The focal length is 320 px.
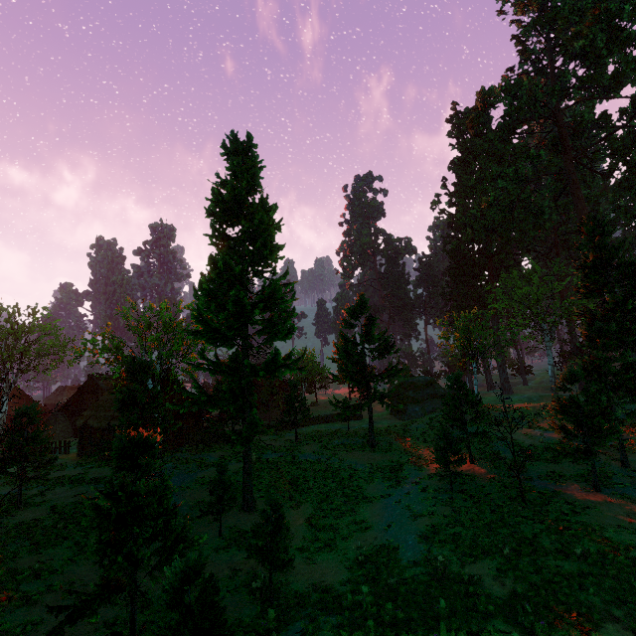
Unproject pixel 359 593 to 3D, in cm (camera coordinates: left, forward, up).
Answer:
(-140, 1077, -934)

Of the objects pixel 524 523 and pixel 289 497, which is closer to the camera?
pixel 524 523

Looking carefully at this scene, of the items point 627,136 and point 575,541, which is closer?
point 575,541

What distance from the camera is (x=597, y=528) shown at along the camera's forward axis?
41.8ft

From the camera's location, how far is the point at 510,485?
17281 millimetres

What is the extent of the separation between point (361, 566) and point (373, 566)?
531 mm

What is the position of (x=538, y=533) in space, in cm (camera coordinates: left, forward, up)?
(-909, 1313, -889)

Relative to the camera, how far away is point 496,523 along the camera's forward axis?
14.4 meters

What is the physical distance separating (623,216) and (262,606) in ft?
156

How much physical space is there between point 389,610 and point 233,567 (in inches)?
310

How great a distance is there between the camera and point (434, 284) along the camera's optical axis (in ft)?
221

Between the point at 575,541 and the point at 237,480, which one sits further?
the point at 237,480

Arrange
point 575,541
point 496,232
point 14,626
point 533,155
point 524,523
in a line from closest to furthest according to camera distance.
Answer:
1. point 14,626
2. point 575,541
3. point 524,523
4. point 533,155
5. point 496,232

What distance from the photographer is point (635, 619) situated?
28.4 ft

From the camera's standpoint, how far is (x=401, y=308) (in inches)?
2724

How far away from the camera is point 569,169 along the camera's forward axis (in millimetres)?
34938

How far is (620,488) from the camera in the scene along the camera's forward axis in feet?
53.3

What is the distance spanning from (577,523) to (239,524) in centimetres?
1646

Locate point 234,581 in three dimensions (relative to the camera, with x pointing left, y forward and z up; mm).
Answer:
(3394, 12852, -10663)

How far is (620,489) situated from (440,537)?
33.4ft

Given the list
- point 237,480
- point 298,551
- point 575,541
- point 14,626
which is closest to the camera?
point 14,626

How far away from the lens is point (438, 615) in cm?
905

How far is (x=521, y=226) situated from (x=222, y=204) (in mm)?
37218
